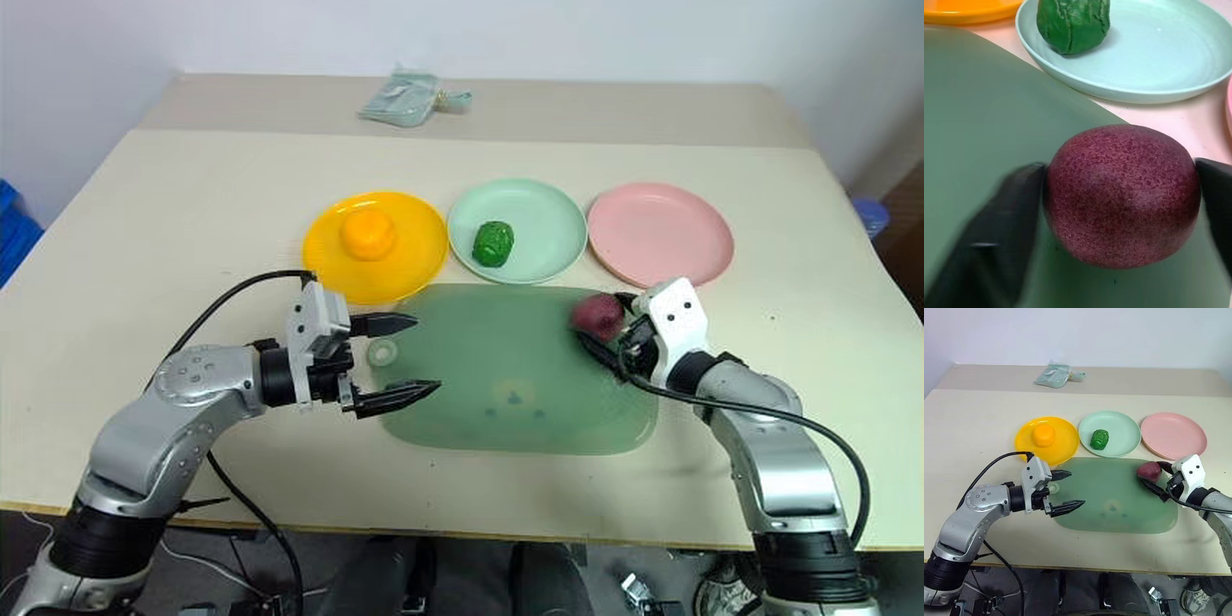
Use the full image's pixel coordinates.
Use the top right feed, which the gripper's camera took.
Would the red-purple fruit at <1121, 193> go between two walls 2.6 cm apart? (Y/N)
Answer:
N.
